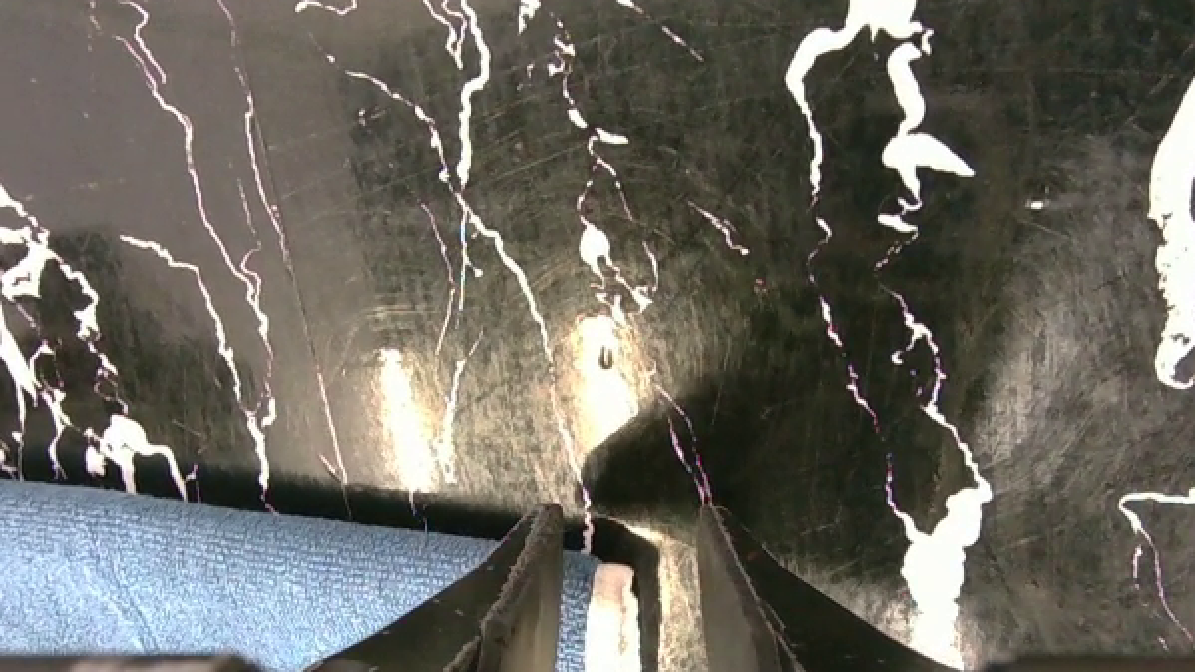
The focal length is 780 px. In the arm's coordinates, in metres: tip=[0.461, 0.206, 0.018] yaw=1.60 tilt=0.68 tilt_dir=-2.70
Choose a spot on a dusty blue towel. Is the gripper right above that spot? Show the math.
Dusty blue towel: pixel (100, 571)
Going straight down, the gripper lands at: (640, 513)
Offset right in the image ≈ -0.124 m
Offset up in the image ≈ -0.020 m
Image right, in the arm's axes = (cos(yaw), sin(yaw)) = (cos(1.60), sin(1.60)) = (-0.029, 1.000)
Image up, in the arm's axes = (-sin(yaw), cos(yaw)) = (-1.000, -0.029)
Move = offset right × image right + offset up × image up = -0.124 × (-0.029, 1.000) + (-0.020) × (-1.000, -0.029) = (0.024, -0.123) m
Target = tip + move = (0.461, 0.206) + (0.024, -0.123) = (0.485, 0.083) m
Distance to move = √(0.024² + (-0.123)²) = 0.125 m
Lined up (within 0.02 m)? 0.125 ≥ 0.02, so no
